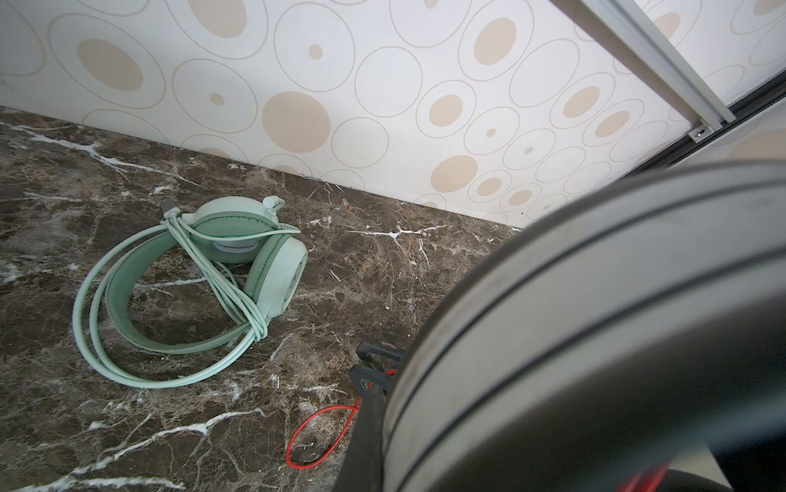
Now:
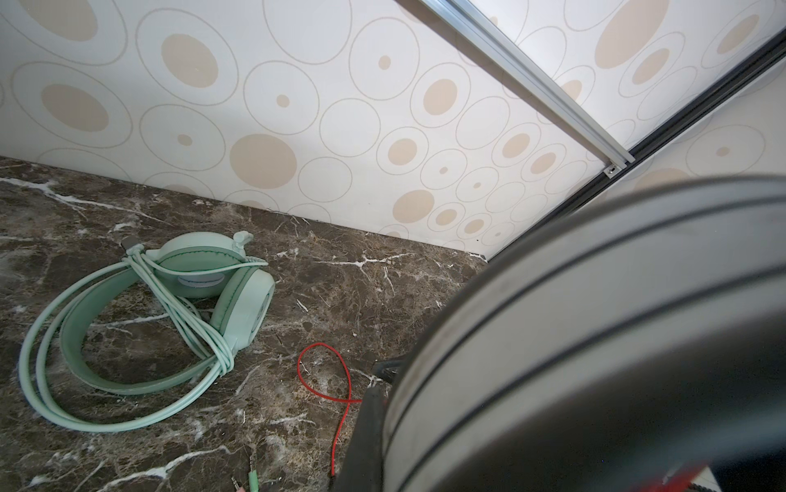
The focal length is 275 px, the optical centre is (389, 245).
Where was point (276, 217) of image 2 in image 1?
[309, 184]
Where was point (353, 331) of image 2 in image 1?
[386, 304]
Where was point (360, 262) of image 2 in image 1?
[394, 233]
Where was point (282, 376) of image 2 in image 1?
[315, 345]
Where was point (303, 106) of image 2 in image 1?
[337, 57]
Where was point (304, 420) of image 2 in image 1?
[335, 390]
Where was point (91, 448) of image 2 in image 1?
[140, 400]
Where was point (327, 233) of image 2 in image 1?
[361, 201]
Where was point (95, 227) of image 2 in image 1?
[137, 190]
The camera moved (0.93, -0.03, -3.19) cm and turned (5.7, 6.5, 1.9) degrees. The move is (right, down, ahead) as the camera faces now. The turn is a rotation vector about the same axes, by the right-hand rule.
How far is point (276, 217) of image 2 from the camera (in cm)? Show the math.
Match in image 1: (309, 184)
Lens distortion: small
Corrected for the turn = (309, 184) rotated by (-5.7, -6.5, -1.9) degrees = (274, 214)
Parallax in y = 214 - 217 = -3 px, too small to triangulate
Depth ≈ 54.1 cm
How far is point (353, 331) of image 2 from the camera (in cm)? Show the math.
Match in image 1: (386, 304)
Lens distortion: small
Corrected for the turn = (386, 304) rotated by (-5.7, -6.5, -1.9) degrees = (357, 335)
Parallax in x = 357 - 353 = 4 px, too small to triangulate
Depth ≈ 49.4 cm
